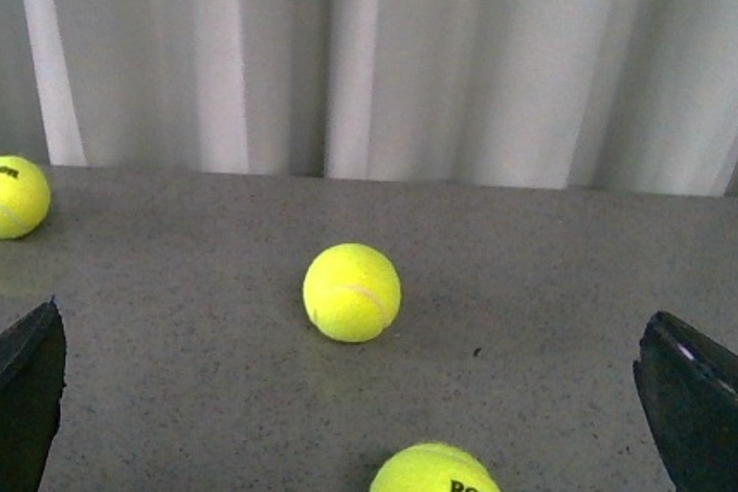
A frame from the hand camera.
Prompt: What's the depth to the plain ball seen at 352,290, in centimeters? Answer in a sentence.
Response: The plain ball seen at 352,290 is at a depth of 45.4 centimeters.

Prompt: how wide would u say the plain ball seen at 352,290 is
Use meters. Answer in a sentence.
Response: The width across the plain ball seen at 352,290 works out to 0.067 meters.

